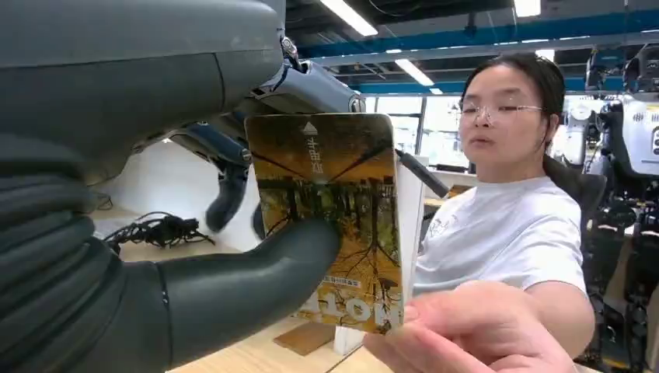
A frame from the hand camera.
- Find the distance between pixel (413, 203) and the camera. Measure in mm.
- The depth is 506 millimetres.
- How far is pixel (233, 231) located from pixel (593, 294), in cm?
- Around 187.1 centimetres, point to point.
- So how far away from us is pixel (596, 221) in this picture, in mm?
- Around 1646 millimetres.
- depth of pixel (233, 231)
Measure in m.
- It's about 0.808 metres away.
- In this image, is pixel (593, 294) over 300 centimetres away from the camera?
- no
